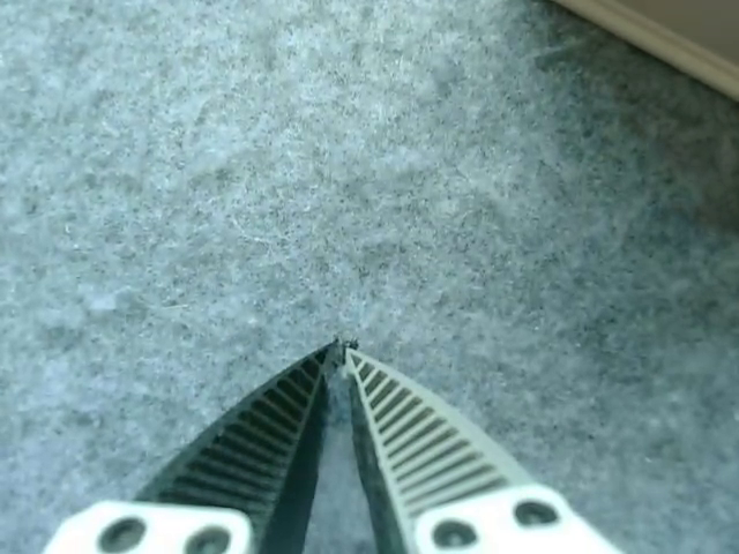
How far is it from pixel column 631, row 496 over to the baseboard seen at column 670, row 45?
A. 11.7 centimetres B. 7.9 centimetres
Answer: A.
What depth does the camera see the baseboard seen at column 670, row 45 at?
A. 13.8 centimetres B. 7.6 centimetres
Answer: A.
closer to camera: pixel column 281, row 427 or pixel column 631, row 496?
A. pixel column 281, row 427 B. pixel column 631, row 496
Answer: A.
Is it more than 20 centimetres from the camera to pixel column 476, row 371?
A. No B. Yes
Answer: A.
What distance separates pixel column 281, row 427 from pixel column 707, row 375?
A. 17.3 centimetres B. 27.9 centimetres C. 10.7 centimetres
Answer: C.
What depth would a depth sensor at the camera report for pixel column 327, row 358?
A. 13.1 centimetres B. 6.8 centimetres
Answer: A.
